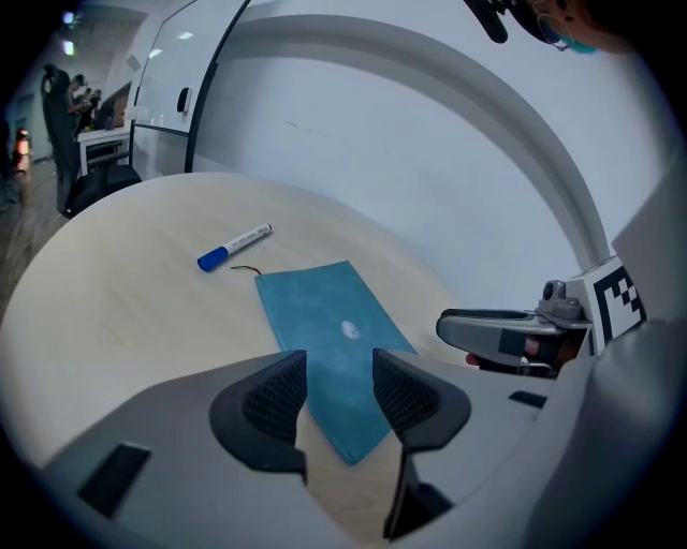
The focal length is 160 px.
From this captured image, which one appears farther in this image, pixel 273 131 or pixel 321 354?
pixel 273 131

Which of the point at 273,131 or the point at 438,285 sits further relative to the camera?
the point at 273,131

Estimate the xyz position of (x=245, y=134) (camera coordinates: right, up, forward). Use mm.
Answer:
(-543, 771, 649)

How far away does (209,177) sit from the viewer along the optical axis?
370 mm

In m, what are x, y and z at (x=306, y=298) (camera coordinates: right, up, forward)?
(-0.047, -0.032, 0.200)

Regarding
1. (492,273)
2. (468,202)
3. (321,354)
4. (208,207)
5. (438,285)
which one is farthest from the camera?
(492,273)

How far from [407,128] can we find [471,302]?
0.948 m

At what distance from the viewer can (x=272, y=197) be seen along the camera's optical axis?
1.407ft

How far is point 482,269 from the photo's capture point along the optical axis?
0.685 m

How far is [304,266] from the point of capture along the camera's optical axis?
10.22 inches

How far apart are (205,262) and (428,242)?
801 millimetres

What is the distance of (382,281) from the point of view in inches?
12.97

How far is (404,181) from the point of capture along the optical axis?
2.016 feet

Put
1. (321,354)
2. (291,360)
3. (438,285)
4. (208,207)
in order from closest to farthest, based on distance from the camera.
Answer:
(291,360)
(321,354)
(208,207)
(438,285)

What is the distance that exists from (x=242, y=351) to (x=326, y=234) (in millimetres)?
314

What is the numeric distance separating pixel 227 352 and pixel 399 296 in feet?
0.972

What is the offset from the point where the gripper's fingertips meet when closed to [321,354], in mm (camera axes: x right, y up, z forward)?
(-30, -29, 44)

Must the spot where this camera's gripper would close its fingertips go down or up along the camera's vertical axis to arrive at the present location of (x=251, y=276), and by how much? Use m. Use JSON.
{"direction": "up", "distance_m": 0.050}

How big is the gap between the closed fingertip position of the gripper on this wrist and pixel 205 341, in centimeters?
13.7

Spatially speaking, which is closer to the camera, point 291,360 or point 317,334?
point 291,360

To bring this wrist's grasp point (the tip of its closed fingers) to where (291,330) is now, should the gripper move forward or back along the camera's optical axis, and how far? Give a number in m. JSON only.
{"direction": "forward", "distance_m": 0.051}

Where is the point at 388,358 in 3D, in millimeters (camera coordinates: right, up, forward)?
(29, -57, 98)

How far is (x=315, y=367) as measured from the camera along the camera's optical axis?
14.2cm

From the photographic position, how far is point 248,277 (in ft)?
0.634

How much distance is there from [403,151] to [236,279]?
2.433 ft

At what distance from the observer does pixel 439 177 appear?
0.564 meters

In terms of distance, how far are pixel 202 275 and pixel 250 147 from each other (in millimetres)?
930
